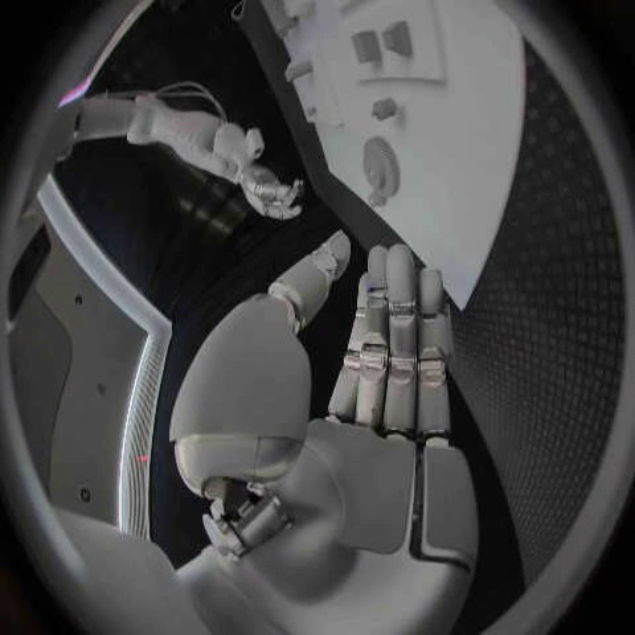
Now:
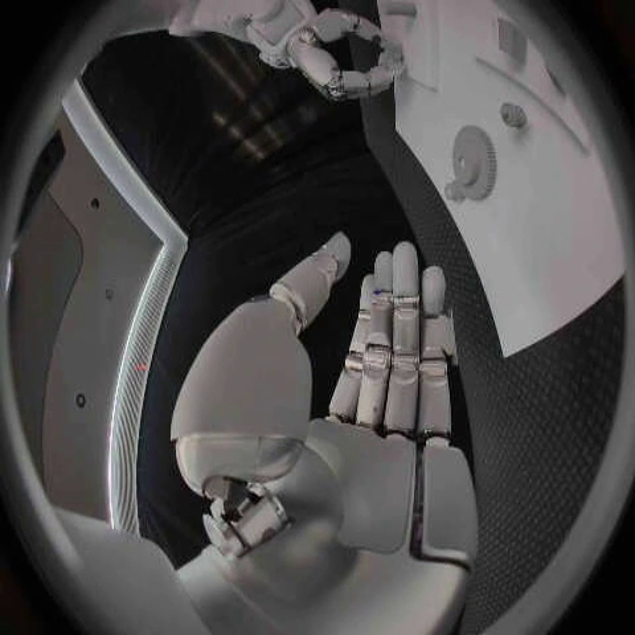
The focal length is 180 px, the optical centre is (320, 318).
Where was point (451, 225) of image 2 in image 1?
[385, 227]
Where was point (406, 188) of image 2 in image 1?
[350, 217]
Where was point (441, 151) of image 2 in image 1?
[359, 171]
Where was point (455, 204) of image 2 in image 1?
[380, 207]
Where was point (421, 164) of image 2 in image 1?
[353, 190]
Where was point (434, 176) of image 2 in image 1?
[361, 194]
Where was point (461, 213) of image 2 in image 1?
[386, 212]
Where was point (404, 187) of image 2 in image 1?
[349, 217]
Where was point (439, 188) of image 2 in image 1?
[369, 202]
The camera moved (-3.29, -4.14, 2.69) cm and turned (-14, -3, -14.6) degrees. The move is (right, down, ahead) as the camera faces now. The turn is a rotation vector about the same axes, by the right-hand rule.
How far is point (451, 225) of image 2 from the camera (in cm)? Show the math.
Match in image 1: (385, 227)
Lens distortion: too large to triangulate
Depth by eye: about 20.4 cm
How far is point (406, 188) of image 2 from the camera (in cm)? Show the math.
Match in image 1: (350, 217)
Lens distortion: too large to triangulate
Depth by eye: about 34.1 cm
